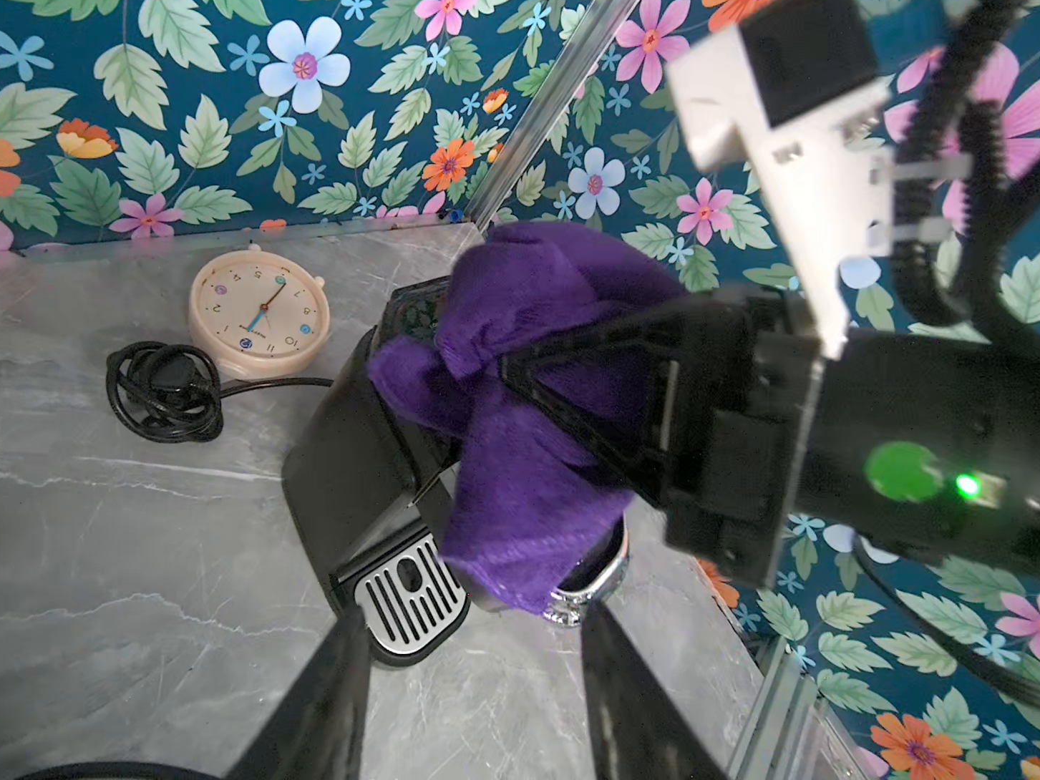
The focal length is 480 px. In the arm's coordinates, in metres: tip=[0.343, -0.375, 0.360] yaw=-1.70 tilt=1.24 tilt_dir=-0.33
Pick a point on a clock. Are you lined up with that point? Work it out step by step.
Clock: pixel (258, 310)
Where the gripper would land if it went straight down: (228, 746)
Gap right in the picture ~ -0.078 m, after correcting for the viewing angle (in raw pixels, the point is right of the landing spot)
Gap up in the picture ~ 0.310 m
Picture right, in the arm's axes = (cos(yaw), sin(yaw)) = (cos(-1.70), sin(-1.70)) = (-0.129, -0.992)
Picture up, in the arm's axes = (-sin(yaw), cos(yaw)) = (0.992, -0.129)
Move = gap right * picture right + gap up * picture up = -0.078 * (-0.129, -0.992) + 0.310 * (0.992, -0.129) = (0.318, 0.037) m
Goal = tip + move = (0.343, -0.375) + (0.318, 0.037) = (0.661, -0.338) m
Length of the move = sqrt(0.318**2 + 0.037**2) = 0.320 m
Lined up (within 0.02 m)? 0.320 >= 0.02, so no
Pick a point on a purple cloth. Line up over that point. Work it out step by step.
Purple cloth: pixel (525, 500)
Where the gripper would land if it went straight down: (228, 746)
Gap right in the picture ~ 0.036 m
Gap up in the picture ~ 0.047 m
Picture right, in the arm's axes = (cos(yaw), sin(yaw)) = (cos(-1.70), sin(-1.70)) = (-0.129, -0.992)
Picture up, in the arm's axes = (-sin(yaw), cos(yaw)) = (0.992, -0.129)
Move = gap right * picture right + gap up * picture up = 0.036 * (-0.129, -0.992) + 0.047 * (0.992, -0.129) = (0.042, -0.042) m
Goal = tip + move = (0.343, -0.375) + (0.042, -0.042) = (0.385, -0.417) m
Length of the move = sqrt(0.042**2 + (-0.042)**2) = 0.059 m
Lined up before the move (within 0.02 m)? 0.059 >= 0.02, so no
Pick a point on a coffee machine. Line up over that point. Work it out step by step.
Coffee machine: pixel (341, 456)
Where the gripper would land if it went straight down: (228, 746)
Gap right in the picture ~ 0.010 m
Gap up in the picture ~ 0.146 m
Picture right, in the arm's axes = (cos(yaw), sin(yaw)) = (cos(-1.70), sin(-1.70)) = (-0.129, -0.992)
Picture up, in the arm's axes = (-sin(yaw), cos(yaw)) = (0.992, -0.129)
Move = gap right * picture right + gap up * picture up = 0.010 * (-0.129, -0.992) + 0.146 * (0.992, -0.129) = (0.144, -0.029) m
Goal = tip + move = (0.343, -0.375) + (0.144, -0.029) = (0.487, -0.404) m
Length of the move = sqrt(0.144**2 + (-0.029)**2) = 0.147 m
Lined up before the move (within 0.02 m)? 0.147 >= 0.02, so no
